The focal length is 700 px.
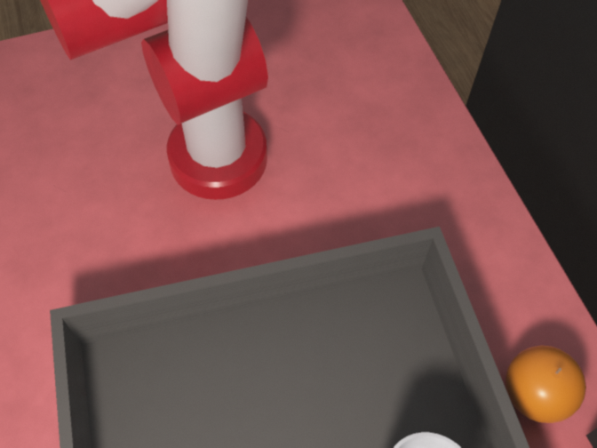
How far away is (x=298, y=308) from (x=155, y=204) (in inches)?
8.57

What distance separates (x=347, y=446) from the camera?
2.234 ft

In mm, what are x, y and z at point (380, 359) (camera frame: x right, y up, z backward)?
(86, -141, -726)

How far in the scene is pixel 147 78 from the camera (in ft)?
3.026

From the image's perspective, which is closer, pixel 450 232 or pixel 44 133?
pixel 450 232

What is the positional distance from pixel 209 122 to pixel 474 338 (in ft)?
1.141

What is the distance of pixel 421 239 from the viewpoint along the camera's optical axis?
0.717m

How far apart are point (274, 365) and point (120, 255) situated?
0.722 feet

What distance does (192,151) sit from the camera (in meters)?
0.799

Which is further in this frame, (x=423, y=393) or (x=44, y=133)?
(x=44, y=133)

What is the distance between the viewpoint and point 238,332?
0.740m

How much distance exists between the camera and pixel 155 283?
2.530 feet

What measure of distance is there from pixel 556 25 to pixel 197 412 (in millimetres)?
837

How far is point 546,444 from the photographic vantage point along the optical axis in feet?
2.260

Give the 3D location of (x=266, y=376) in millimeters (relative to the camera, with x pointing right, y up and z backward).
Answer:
(-33, -157, -715)

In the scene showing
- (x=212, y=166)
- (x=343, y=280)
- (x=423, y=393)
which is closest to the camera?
(x=423, y=393)

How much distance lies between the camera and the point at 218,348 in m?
0.730

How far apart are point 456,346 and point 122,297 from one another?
34.1cm

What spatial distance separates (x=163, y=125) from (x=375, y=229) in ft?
0.990

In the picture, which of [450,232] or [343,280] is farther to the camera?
[450,232]

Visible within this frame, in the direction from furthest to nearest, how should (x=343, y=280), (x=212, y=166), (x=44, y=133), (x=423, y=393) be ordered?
(x=44, y=133) → (x=212, y=166) → (x=343, y=280) → (x=423, y=393)

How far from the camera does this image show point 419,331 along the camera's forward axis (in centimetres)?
74.3

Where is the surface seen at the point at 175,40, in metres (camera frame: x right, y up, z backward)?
(-0.111, 0.166, -0.626)
